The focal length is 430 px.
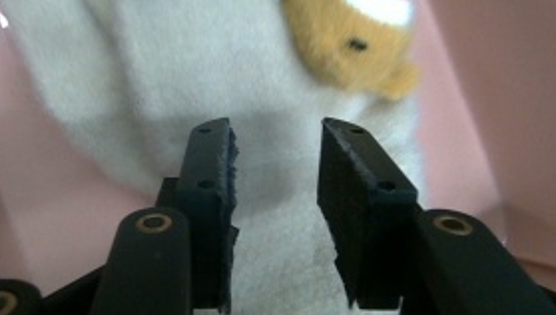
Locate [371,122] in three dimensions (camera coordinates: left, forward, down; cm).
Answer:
(-2.6, 12.5, -1.0)

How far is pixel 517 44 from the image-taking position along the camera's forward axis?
0.15 m

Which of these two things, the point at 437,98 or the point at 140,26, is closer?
the point at 140,26

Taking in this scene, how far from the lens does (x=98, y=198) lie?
0.14 meters

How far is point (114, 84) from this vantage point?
0.406ft

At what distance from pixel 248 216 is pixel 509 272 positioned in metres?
0.06

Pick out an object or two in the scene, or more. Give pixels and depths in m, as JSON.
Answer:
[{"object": "cream glove", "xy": [146, 76], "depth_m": 0.107}]

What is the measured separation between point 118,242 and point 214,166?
23mm

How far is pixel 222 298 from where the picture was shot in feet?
0.26

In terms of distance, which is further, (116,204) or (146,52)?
(116,204)

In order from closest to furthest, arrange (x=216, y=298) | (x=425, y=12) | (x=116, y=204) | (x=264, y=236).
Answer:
1. (x=216, y=298)
2. (x=264, y=236)
3. (x=116, y=204)
4. (x=425, y=12)

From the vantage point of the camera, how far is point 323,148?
0.10m

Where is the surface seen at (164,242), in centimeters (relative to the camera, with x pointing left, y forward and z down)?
(1.7, 6.3, 1.2)

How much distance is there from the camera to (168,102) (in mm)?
100

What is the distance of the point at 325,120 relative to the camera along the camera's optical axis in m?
0.10

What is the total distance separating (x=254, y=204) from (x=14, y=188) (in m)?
0.09

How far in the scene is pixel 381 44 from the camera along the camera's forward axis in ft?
0.39
